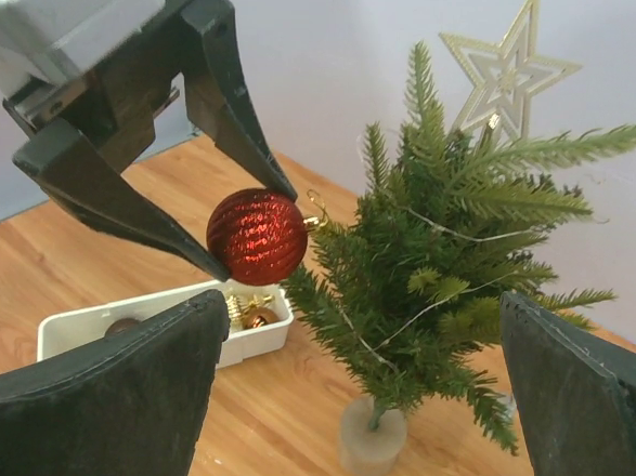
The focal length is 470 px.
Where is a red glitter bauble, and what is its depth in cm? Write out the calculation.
Position in the image: (257, 232)
Edges: (226, 198), (291, 272)
Apparent span = sqrt((291 - 226)^2 + (272 - 198)^2) = 98 px
Physical span: about 5.4 cm
Distance = focal length * physical span / apparent span = 470 * 5.4 / 98 = 25.9 cm
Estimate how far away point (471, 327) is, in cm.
28.9
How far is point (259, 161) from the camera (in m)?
0.252
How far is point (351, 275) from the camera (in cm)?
29.6
